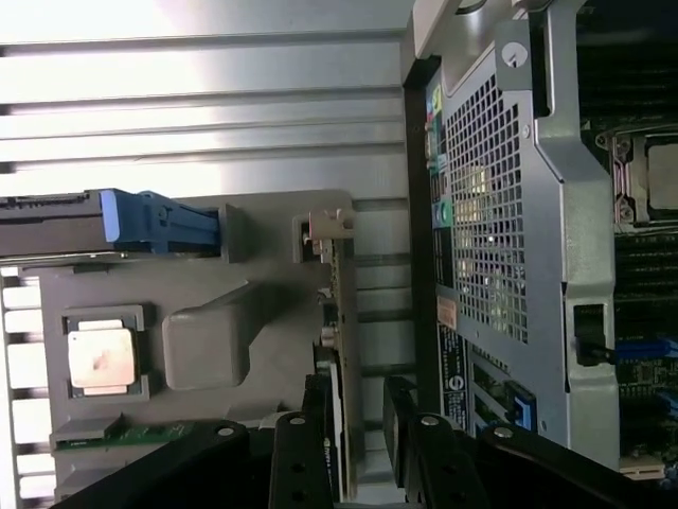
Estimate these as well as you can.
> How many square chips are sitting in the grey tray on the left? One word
One
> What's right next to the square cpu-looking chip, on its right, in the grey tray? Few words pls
a raised grey block
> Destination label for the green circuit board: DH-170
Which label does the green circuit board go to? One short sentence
The green circuit board goes to DH-170.
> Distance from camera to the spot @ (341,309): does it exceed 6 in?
Yes.
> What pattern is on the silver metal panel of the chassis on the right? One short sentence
It has a grid of small square holes.
